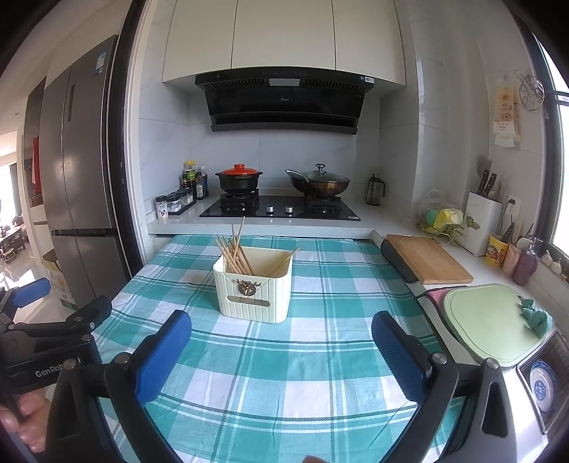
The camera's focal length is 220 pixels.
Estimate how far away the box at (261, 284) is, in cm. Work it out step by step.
Real size ≈ 16.0 cm
Opposite edges: (215, 280), (290, 287)
Size in pixels = √((290 - 215)² + (287 - 280)²) = 75 px
Distance from the camera = focal length × real size / size in pixels = 220 × 16.0 / 75 = 46.9 cm
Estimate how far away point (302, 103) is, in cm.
102.6
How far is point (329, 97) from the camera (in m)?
0.986
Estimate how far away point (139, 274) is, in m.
0.622
